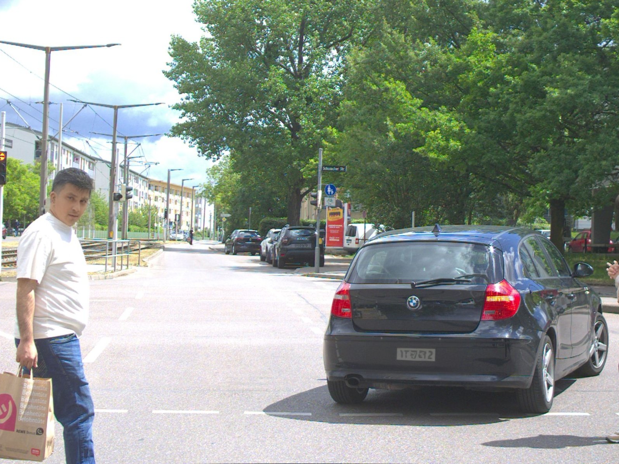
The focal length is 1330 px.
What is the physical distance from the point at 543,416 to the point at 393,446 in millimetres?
1372

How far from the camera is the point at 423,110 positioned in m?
43.5

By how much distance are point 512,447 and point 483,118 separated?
36108mm

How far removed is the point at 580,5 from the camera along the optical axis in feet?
128

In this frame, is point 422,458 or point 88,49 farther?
point 88,49

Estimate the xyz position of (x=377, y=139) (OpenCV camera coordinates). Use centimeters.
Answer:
(240, -329, 4708)

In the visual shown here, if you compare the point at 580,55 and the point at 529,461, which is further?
the point at 580,55

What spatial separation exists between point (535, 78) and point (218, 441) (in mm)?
33201

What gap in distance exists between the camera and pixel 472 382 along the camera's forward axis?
929 centimetres

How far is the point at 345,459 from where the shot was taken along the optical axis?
347 inches

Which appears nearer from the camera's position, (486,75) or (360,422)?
(360,422)

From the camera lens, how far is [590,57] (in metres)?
42.1

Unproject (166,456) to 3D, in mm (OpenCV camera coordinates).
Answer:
(-898, 1400, 8300)

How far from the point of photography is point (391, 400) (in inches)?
407

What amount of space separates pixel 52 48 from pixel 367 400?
53.3m

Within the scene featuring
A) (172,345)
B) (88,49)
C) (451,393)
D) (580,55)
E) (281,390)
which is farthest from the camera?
(88,49)

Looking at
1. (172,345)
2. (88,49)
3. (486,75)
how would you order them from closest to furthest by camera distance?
1. (172,345)
2. (486,75)
3. (88,49)

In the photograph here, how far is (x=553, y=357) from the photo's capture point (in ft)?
31.7

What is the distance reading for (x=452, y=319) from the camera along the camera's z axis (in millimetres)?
9440

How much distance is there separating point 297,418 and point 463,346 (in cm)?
144

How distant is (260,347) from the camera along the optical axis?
1536 centimetres

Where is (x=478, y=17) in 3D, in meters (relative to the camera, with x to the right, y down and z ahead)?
(6.23, -7.86, 48.88)

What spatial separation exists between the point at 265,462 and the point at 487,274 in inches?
107
